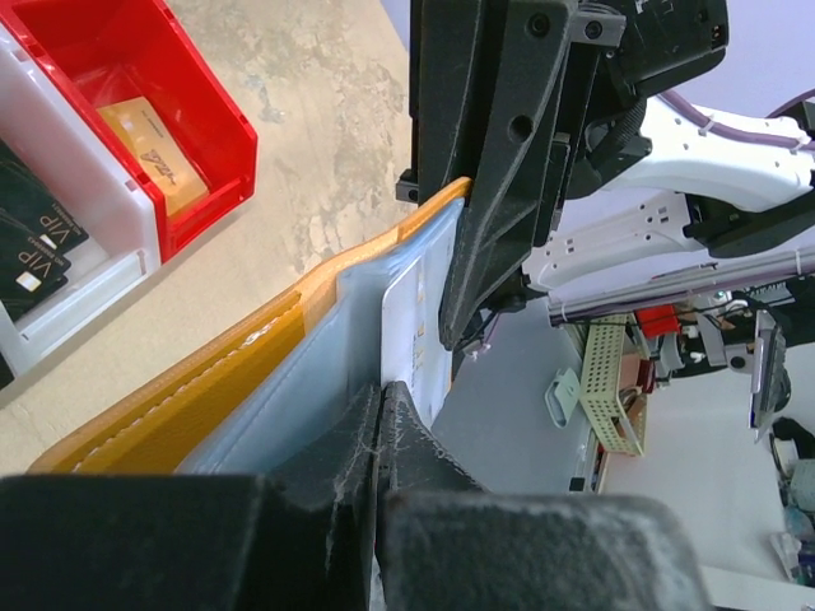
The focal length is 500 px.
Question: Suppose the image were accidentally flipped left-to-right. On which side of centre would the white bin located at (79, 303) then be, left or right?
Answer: Right

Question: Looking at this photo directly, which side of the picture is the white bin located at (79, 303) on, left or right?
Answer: Left

